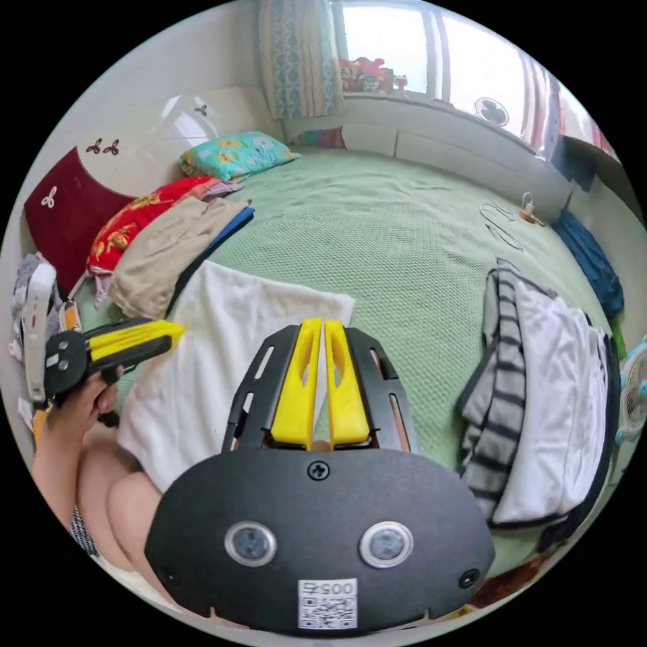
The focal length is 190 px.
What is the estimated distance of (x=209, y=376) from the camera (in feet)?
0.62

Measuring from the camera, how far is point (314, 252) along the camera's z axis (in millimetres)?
287

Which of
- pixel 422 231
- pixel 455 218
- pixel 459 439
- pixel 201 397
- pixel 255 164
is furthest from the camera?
pixel 255 164

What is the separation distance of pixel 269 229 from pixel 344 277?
20.0cm

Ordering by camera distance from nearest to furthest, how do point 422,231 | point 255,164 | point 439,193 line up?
point 422,231 → point 439,193 → point 255,164

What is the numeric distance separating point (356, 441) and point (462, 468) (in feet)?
0.52

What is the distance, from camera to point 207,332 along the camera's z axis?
211mm

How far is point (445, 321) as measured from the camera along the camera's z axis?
219 millimetres

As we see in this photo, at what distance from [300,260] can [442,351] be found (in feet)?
0.77

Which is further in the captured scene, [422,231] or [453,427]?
[422,231]

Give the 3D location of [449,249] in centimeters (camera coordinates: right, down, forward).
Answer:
(23.1, -14.4, 29.1)

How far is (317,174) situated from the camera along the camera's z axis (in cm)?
55.4

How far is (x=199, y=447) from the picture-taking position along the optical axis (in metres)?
0.15

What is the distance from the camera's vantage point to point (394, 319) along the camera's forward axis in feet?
0.73

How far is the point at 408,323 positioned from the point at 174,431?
0.31 m

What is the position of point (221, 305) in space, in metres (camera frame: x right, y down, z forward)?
(-0.137, -0.028, 0.225)

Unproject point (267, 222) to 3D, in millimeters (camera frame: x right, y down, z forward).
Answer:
(-124, -220, 352)

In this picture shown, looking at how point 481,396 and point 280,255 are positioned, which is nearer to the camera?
point 481,396

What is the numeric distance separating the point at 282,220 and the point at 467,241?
39.8 cm

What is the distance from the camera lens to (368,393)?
0.07 meters

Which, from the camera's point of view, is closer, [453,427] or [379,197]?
[453,427]

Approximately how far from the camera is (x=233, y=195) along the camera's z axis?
0.51 metres

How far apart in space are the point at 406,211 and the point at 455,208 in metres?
0.25
